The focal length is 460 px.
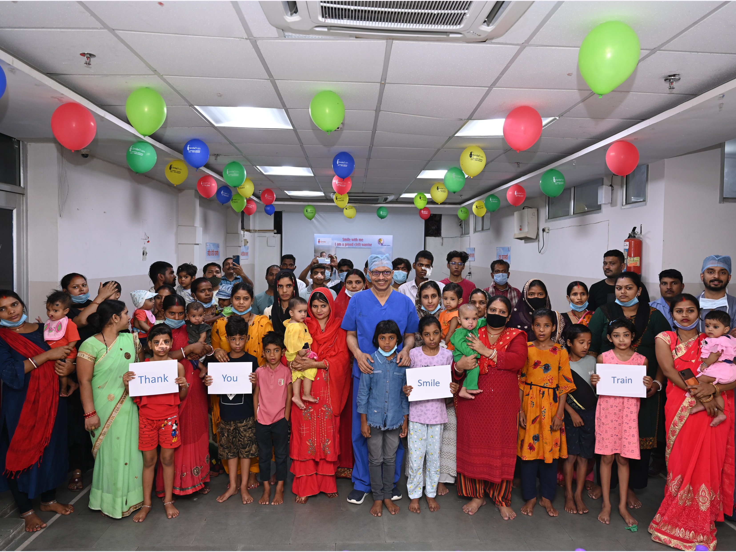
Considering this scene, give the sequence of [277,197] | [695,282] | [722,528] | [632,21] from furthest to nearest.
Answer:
[277,197], [695,282], [722,528], [632,21]

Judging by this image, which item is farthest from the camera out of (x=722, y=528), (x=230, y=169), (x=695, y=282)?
(x=230, y=169)

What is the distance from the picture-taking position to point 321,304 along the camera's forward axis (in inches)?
121

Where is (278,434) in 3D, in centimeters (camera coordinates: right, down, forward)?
(-58, 103, 303)

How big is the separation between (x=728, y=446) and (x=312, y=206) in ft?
28.7

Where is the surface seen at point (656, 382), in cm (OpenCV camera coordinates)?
(184, 68, 288)

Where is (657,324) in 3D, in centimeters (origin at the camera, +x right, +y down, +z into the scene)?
(204, 34, 317)

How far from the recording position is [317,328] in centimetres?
313

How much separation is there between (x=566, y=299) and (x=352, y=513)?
5108mm

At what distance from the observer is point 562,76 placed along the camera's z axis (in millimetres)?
3022

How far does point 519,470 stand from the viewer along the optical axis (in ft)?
10.9

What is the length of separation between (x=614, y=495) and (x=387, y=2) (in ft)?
11.1

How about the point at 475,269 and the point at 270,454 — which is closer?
the point at 270,454

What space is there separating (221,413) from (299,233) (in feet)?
31.0

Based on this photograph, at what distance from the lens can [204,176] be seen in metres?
6.25

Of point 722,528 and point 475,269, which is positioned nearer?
point 722,528

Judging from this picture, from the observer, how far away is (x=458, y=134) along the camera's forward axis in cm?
458

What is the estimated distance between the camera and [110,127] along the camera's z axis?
13.2 ft

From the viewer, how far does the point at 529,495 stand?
115 inches

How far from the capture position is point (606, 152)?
4.37 metres

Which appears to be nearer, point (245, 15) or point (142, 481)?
point (245, 15)

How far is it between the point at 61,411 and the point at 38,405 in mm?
209

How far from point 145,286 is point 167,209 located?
1.49 meters
